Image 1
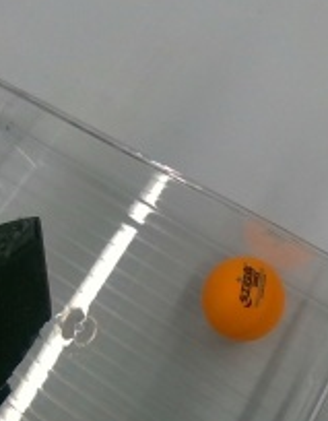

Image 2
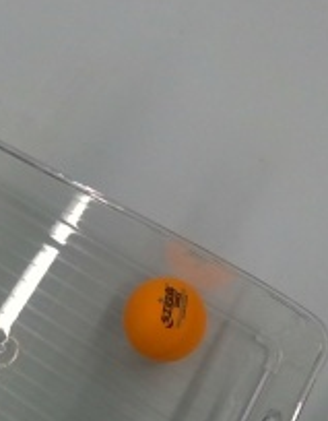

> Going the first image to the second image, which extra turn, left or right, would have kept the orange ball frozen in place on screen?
left
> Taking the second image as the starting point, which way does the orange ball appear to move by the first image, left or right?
right
